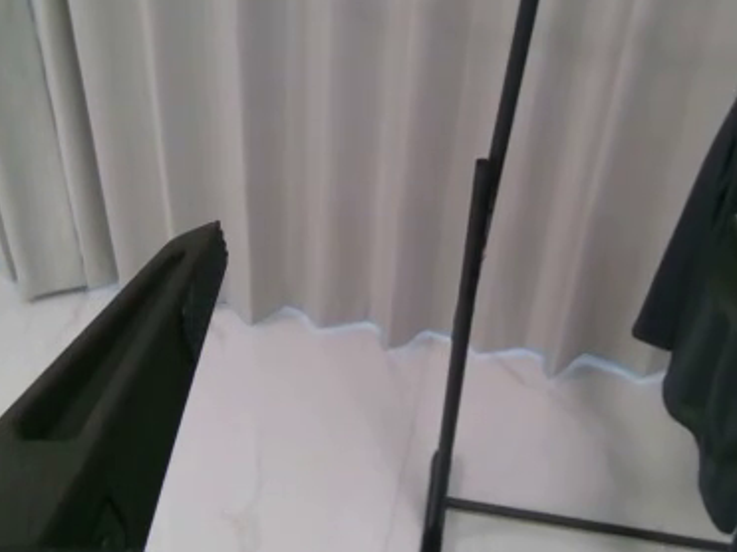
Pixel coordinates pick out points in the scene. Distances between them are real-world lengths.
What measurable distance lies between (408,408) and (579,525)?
1.506 feet

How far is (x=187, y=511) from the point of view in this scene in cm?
125.5

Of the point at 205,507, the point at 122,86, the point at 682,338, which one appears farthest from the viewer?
the point at 122,86

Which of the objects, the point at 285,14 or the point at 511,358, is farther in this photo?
the point at 511,358

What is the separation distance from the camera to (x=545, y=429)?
1.49 metres

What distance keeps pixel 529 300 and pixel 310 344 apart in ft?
1.88

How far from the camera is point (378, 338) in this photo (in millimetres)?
1727

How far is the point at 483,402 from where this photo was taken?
5.106ft

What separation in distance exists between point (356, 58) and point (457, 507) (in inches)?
37.70

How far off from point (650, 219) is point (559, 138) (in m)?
0.29

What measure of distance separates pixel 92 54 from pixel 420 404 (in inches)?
42.57

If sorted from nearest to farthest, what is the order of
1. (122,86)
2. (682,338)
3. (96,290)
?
(682,338)
(122,86)
(96,290)

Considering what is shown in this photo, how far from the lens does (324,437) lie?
1430mm

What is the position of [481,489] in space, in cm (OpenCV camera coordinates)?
(23.6, 44.3, 133.0)

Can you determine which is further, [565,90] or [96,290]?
[96,290]

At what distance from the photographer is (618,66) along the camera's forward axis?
1.27 m

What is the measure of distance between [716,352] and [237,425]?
977 mm

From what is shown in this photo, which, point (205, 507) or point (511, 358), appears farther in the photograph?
point (511, 358)

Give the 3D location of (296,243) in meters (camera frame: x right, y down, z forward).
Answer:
(-0.180, -0.084, 1.675)

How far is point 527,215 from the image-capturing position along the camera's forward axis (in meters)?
1.51

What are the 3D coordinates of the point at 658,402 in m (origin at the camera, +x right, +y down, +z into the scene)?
(0.728, 0.317, 1.568)

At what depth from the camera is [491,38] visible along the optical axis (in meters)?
1.32

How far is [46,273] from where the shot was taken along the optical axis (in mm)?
1762
